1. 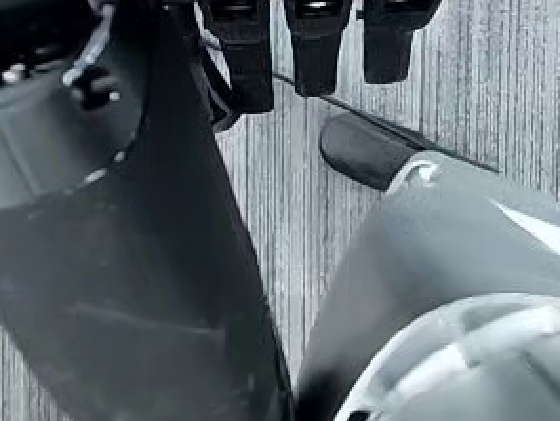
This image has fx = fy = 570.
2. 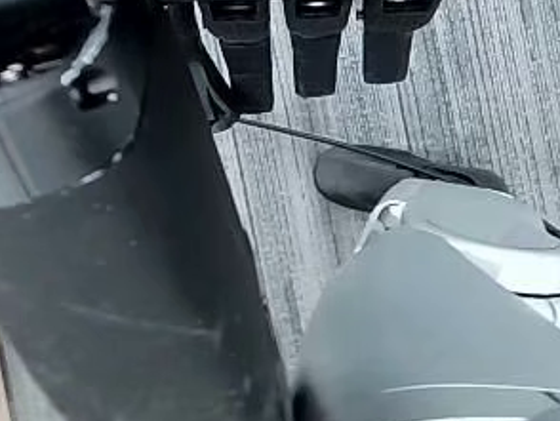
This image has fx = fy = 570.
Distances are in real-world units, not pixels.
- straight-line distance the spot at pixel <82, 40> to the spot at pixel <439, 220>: 0.257 m
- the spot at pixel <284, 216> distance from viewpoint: 0.587 m
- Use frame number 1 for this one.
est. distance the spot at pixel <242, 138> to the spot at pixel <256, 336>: 0.485 m
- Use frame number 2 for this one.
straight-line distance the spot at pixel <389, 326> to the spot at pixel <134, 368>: 0.092 m
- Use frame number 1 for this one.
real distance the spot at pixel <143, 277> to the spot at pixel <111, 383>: 0.022 m
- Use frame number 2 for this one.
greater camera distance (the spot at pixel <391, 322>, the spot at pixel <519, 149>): the spot at pixel <519, 149>
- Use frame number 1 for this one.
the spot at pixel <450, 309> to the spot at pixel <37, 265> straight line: 0.085 m
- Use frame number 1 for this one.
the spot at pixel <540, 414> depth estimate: 0.102 m
